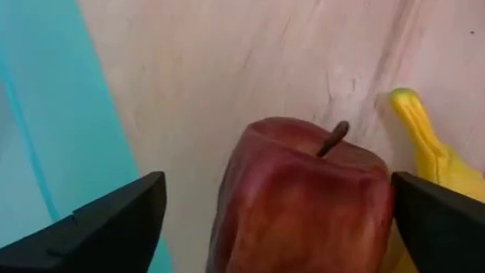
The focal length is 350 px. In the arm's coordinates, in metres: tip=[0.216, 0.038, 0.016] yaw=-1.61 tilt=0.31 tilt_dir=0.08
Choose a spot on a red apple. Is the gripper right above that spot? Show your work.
Red apple: pixel (300, 229)
Going straight down, the gripper lands at: (279, 184)
Error right in the picture ≈ 0.004 m
Error up in the picture ≈ -0.006 m
Picture right, in the arm's axes = (cos(yaw), sin(yaw)) = (cos(-1.61), sin(-1.61)) = (-0.039, -0.999)
Picture up, in the arm's axes = (-sin(yaw), cos(yaw)) = (0.999, -0.039)
Move = error right × picture right + error up × picture up = 0.004 × (-0.039, -0.999) + (-0.006) × (0.999, -0.039) = (-0.006, -0.004) m
Goal = tip + move = (0.216, 0.038) + (-0.006, -0.004) = (0.210, 0.034) m
Distance to move = √((-0.006)² + (-0.004)²) = 0.007 m
Lined up (within 0.02 m)? 0.007 < 0.02, so yes
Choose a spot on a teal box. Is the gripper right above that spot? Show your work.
Teal box: pixel (17, 151)
Going straight down, the gripper lands at: (279, 184)
Error right in the picture ≈ -0.108 m
Error up in the picture ≈ 0.007 m
Picture right, in the arm's axes = (cos(yaw), sin(yaw)) = (cos(-1.61), sin(-1.61)) = (-0.039, -0.999)
Picture up, in the arm's axes = (-sin(yaw), cos(yaw)) = (0.999, -0.039)
Move = error right × picture right + error up × picture up = -0.108 × (-0.039, -0.999) + 0.007 × (0.999, -0.039) = (0.011, 0.108) m
Goal = tip + move = (0.216, 0.038) + (0.011, 0.108) = (0.227, 0.146) m
Distance to move = √(0.011² + 0.108²) = 0.109 m
Lined up (within 0.02 m)? 0.109 ≥ 0.02, so no
